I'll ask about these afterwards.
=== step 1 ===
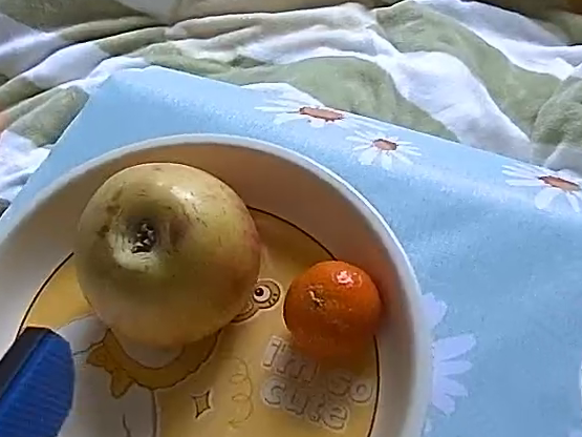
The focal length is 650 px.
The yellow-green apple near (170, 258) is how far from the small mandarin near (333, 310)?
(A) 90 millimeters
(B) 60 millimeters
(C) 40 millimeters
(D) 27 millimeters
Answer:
B
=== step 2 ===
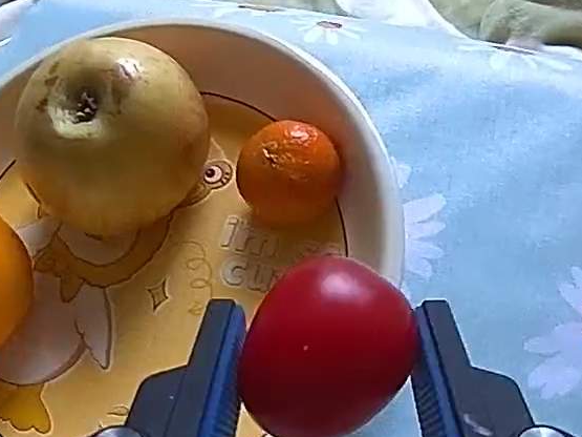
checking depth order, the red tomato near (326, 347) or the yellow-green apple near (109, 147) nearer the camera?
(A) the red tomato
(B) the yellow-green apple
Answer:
A
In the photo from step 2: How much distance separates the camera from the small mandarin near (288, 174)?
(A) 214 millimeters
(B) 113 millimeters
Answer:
A
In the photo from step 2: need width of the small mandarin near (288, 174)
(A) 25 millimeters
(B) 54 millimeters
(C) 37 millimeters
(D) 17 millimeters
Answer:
C
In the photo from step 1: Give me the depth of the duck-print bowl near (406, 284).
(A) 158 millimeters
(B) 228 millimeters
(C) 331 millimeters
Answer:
B
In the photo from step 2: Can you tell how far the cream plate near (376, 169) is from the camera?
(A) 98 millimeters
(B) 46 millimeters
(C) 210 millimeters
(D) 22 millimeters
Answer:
C
